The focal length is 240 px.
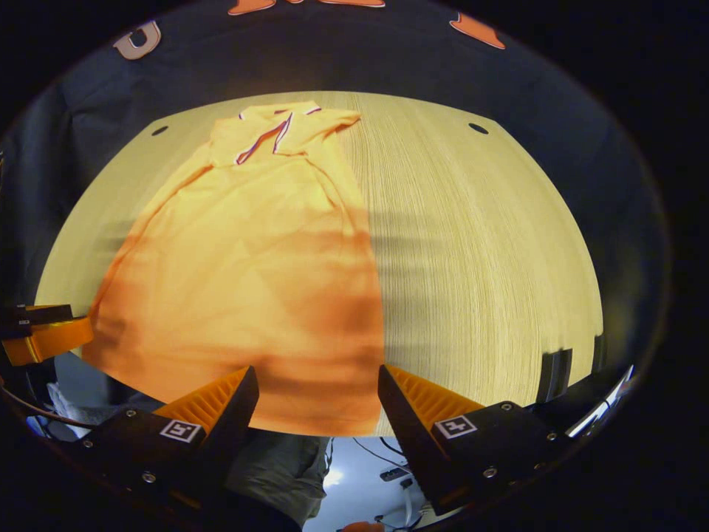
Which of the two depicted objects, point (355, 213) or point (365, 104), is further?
point (365, 104)

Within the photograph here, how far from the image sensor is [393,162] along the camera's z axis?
0.311 meters

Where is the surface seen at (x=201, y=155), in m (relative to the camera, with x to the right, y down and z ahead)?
(-0.225, -0.199, 0.273)

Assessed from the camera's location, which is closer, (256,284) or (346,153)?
(256,284)

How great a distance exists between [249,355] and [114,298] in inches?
7.49

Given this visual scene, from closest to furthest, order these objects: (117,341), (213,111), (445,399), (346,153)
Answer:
(445,399)
(117,341)
(346,153)
(213,111)

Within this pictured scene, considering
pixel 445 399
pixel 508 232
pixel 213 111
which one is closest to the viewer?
pixel 445 399

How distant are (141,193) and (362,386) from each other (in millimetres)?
441

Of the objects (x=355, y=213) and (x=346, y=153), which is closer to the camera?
(x=355, y=213)

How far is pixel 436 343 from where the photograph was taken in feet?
0.643

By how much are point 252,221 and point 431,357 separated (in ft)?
0.756

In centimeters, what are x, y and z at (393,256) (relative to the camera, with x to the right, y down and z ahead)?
(3.9, -1.1, 23.4)

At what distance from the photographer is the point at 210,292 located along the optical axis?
18.6cm

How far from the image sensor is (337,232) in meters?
0.233

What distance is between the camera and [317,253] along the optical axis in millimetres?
219

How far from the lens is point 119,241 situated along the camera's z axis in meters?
0.208

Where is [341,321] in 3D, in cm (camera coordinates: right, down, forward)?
(-1.0, 5.3, 19.3)

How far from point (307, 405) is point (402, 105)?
2.161 feet

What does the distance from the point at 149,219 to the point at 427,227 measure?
34.0 cm

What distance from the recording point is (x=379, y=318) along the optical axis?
20.1 cm

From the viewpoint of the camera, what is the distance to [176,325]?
0.166 meters

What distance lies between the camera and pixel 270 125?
13.29 inches

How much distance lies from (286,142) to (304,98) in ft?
0.949
